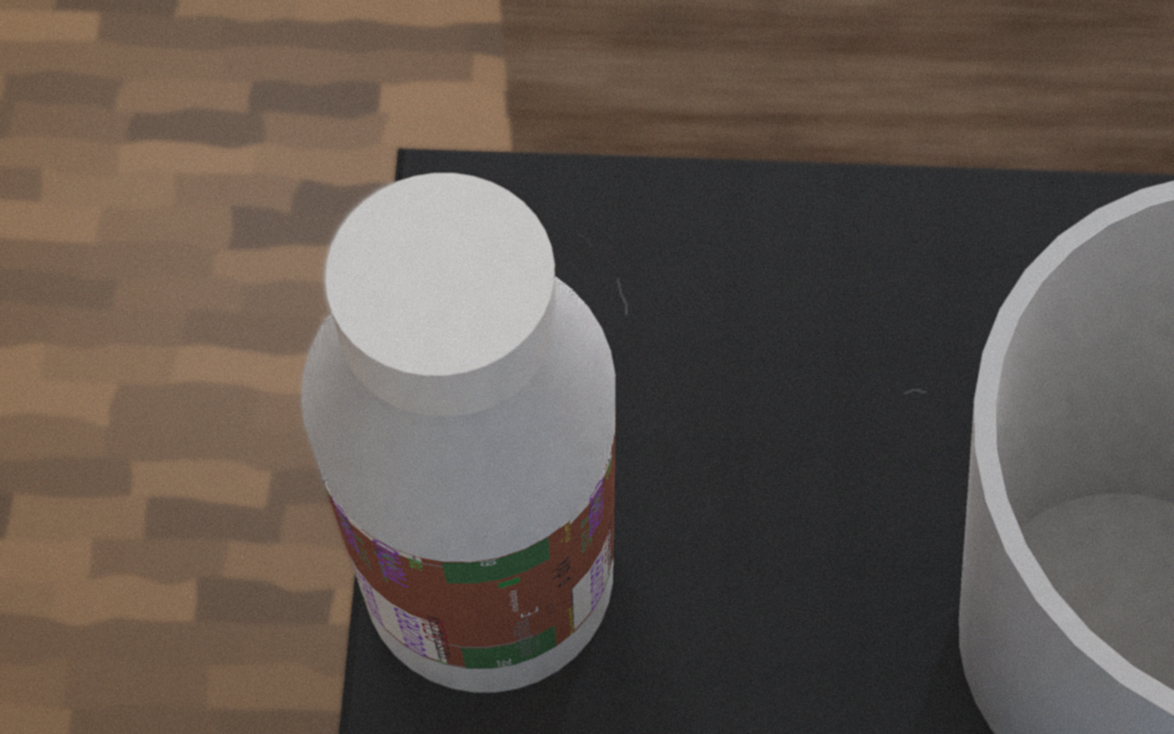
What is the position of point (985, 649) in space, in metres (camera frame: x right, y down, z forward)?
(0.064, 0.046, 0.313)

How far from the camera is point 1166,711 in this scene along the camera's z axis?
0.832 ft

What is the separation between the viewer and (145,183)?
1.349 metres

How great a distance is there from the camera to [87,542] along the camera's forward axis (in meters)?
1.235

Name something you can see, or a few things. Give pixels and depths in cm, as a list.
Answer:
- bottle (465, 433): 26.4 cm

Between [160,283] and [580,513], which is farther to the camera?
[160,283]

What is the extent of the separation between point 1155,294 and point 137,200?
1.115 m

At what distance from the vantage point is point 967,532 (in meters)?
0.306

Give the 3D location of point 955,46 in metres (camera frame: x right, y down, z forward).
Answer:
(0.152, -0.132, 0.801)

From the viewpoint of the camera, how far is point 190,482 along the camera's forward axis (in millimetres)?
1253

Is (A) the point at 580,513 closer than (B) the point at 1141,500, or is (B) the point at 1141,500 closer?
(A) the point at 580,513

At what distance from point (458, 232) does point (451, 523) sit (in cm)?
4.4

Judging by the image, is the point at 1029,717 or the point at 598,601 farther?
the point at 598,601

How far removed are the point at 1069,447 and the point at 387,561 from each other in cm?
12.5

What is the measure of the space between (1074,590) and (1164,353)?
0.053 m

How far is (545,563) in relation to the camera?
0.978 feet

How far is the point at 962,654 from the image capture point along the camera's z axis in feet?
1.144

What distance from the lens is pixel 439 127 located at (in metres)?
1.367
